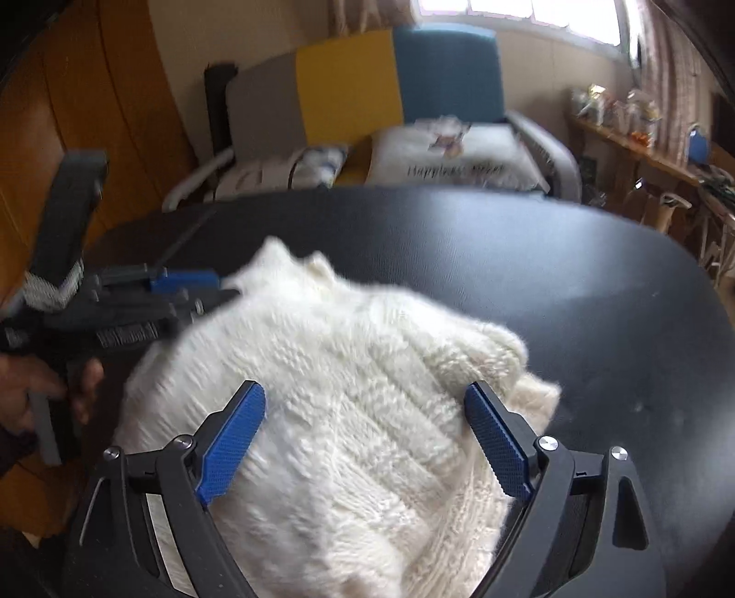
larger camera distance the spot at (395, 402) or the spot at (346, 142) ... The spot at (346, 142)
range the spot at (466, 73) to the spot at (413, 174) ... 49.3 centimeters
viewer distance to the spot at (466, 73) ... 68.5 centimeters
